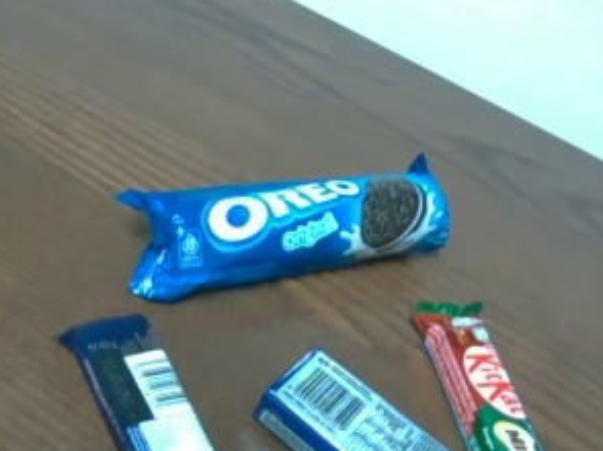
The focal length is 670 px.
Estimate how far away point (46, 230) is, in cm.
31.1
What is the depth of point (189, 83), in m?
0.439
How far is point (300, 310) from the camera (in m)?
0.327
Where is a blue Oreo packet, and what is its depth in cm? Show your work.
Location: (251, 232)
Edges: (282, 181), (293, 273)
Size in pixels = sqrt((293 - 282)^2 + (273 - 181)^2) = 93 px
Real size ≈ 4.3 cm
Distance from the camera = focal length * real size / size in pixels = 670 * 4.3 / 93 = 31.0 cm
